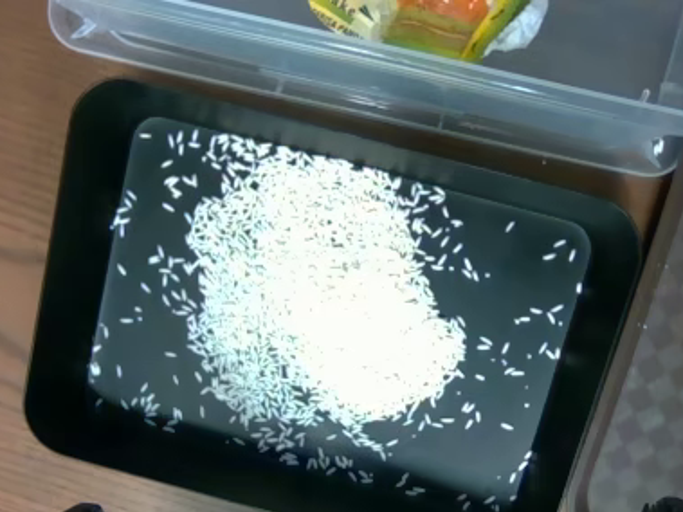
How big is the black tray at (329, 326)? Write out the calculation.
Physical span ≈ 28.6 cm
Edge pixels: (49, 252), (594, 397)
Span in pixels = √((594 - 49)² + (397 - 252)²) = 564 px
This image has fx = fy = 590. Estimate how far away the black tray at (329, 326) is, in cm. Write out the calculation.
Distance from the camera = focal length · physical span / span in pixels = 590 · 28.6 / 564 = 29.9 cm
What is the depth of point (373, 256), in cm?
30.8
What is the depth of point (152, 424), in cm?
33.0
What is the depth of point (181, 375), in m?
0.325
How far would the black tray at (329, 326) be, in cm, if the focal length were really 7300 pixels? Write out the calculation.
Distance from the camera = focal length · physical span / span in pixels = 7300 · 28.6 / 564 = 370.2 cm
